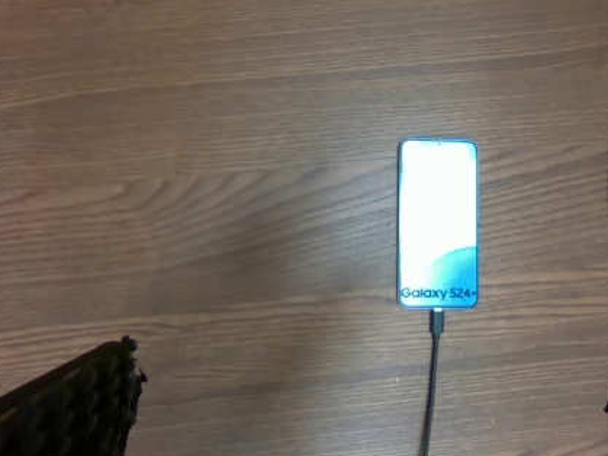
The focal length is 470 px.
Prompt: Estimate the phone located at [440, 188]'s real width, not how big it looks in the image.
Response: roughly 0.076m

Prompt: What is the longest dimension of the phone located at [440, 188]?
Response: Maybe 0.160m.

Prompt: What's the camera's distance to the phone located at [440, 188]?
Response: Roughly 0.448m.

